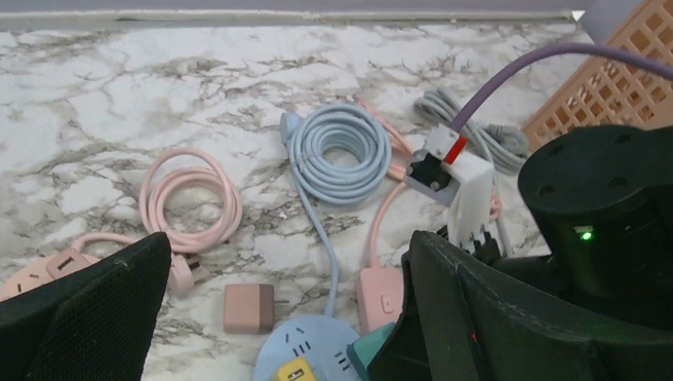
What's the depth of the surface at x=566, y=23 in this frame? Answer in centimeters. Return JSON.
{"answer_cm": 84.0}
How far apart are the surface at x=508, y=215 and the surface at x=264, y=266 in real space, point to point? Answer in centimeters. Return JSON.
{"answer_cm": 31.4}
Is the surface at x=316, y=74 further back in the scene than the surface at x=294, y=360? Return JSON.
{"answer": true}
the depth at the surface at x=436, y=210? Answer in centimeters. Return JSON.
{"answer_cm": 54.3}
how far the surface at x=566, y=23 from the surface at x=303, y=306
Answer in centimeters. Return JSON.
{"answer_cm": 74.3}
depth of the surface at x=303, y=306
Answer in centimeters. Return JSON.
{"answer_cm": 44.1}
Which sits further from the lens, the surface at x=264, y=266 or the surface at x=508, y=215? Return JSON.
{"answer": "surface at x=508, y=215"}
